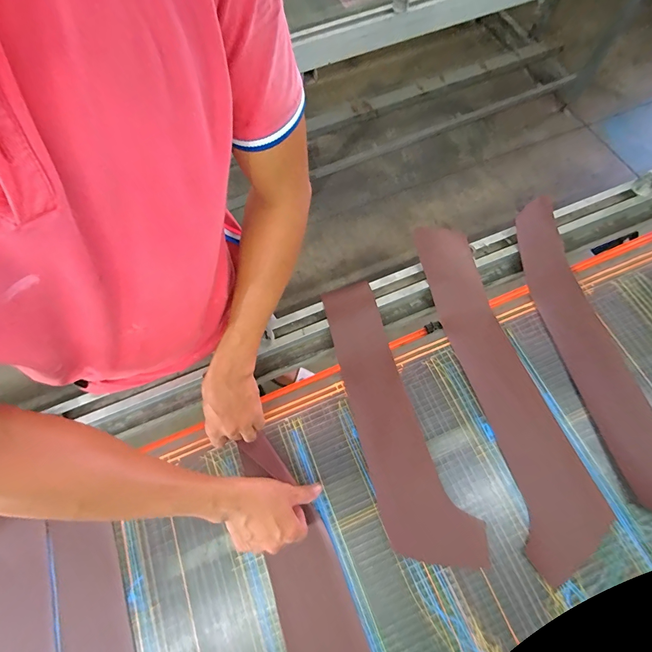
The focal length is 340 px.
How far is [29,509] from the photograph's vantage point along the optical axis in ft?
0.92

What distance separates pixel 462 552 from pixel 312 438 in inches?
10.37

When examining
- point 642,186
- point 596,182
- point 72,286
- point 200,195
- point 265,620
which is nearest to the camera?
point 72,286

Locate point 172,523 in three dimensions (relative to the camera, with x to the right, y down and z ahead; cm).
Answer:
(-22.9, 29.5, 51.5)

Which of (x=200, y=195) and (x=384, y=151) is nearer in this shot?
(x=200, y=195)

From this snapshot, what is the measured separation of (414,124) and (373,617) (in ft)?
6.12

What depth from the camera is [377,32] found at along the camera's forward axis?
0.89m

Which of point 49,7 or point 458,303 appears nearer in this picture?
point 49,7

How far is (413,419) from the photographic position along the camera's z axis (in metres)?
0.56

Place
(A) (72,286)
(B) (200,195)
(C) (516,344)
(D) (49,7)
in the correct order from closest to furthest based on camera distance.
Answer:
(D) (49,7) → (A) (72,286) → (B) (200,195) → (C) (516,344)

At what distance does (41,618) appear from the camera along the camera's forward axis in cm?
47.5

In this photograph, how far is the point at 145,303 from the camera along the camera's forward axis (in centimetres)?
32.1

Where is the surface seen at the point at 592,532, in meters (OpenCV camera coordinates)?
(0.362, 0.280, 0.467)

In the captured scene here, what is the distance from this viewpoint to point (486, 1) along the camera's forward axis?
0.88 metres

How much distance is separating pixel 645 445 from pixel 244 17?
71.9cm

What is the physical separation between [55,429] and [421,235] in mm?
569

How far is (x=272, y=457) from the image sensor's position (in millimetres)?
539

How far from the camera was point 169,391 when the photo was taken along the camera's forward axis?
1.898 feet

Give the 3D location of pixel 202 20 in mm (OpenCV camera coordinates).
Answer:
(-71, -176, 198)

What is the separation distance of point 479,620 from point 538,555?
0.12 m

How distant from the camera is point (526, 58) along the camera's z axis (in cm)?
176.2

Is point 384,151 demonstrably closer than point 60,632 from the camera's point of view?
No

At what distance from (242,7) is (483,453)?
0.59m
